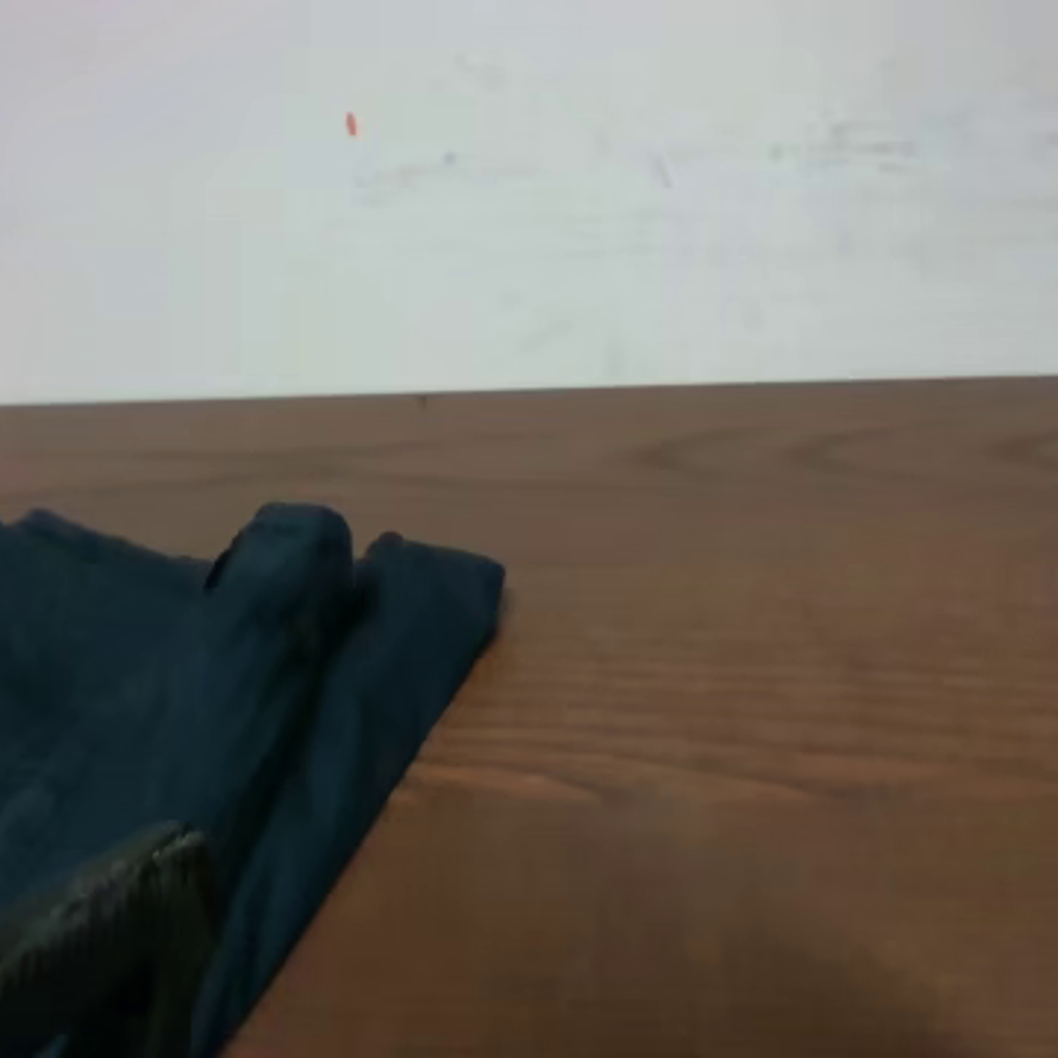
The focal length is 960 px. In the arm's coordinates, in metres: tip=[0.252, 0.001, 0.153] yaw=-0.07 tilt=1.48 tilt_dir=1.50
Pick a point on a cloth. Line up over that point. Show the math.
Cloth: pixel (51, 689)
Where the gripper would land: below the image
Error right in the image ≈ -0.223 m
Error up in the image ≈ 0.199 m
Image right, in the arm's axes = (cos(yaw), sin(yaw)) = (cos(-0.07), sin(-0.07)) = (0.998, -0.070)
Image up, in the arm's axes = (-sin(yaw), cos(yaw)) = (0.070, 0.998)
Move = error right × image right + error up × image up = -0.223 × (0.998, -0.070) + 0.199 × (0.070, 0.998) = (-0.209, 0.214) m
Target = tip + move = (0.252, 0.001) + (-0.209, 0.214) = (0.043, 0.215) m
Length of the move = √((-0.209)² + 0.214²) = 0.299 m
Lined up before moving (within 0.02 m)? 0.299 ≥ 0.02, so no
